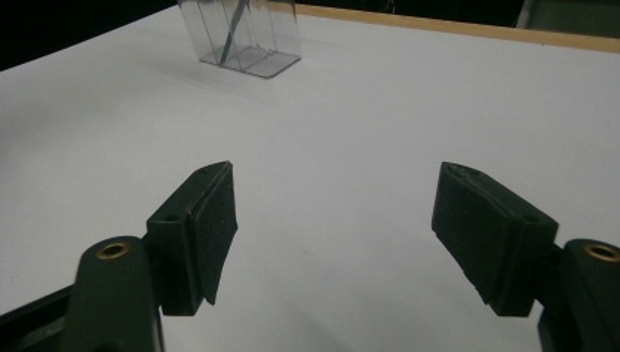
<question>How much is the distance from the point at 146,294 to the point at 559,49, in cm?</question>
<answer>~40 cm</answer>
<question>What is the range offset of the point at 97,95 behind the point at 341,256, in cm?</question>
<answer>~19 cm</answer>
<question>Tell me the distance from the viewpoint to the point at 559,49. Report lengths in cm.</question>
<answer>~31 cm</answer>
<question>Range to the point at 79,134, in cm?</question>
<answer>~30 cm</answer>
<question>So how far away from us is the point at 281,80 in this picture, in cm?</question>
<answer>~34 cm</answer>
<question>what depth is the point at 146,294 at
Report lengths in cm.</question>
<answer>~6 cm</answer>
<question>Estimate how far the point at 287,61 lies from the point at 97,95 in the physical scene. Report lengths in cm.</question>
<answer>~22 cm</answer>
